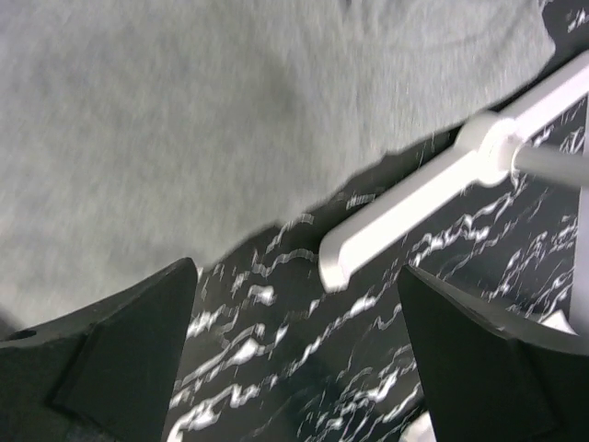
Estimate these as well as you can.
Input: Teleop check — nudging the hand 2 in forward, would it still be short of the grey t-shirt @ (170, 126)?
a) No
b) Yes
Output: b
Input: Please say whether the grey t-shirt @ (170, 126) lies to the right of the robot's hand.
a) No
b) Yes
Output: a
